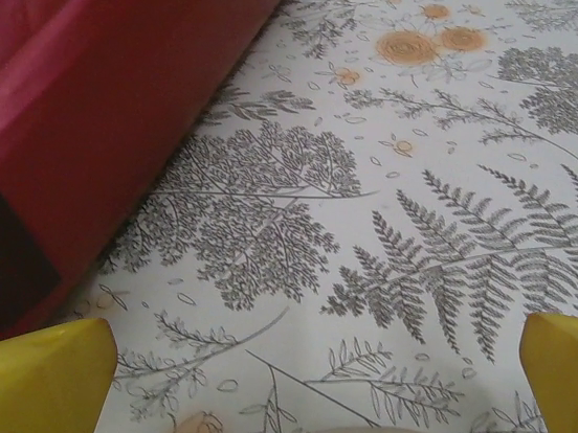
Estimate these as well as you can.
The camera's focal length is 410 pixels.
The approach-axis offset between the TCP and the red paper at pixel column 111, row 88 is 0.080 m.
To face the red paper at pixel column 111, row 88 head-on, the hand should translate 0.074 m left and 0.040 m up.
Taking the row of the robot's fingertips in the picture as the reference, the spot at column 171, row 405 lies below it.
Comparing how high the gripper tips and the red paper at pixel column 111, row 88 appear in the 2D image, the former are lower.
